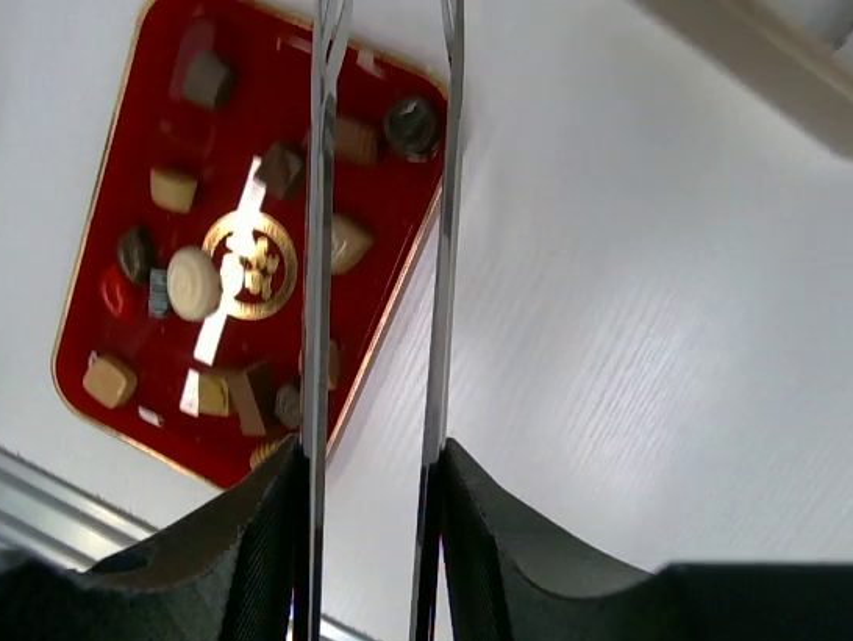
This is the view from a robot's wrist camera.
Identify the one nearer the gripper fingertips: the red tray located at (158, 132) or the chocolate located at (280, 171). The chocolate
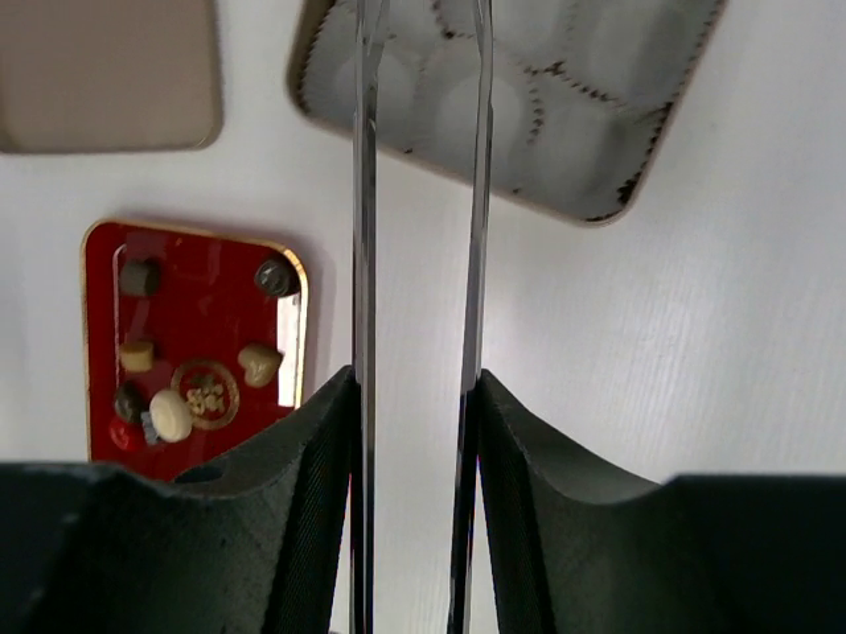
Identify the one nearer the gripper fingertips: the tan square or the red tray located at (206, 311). The red tray
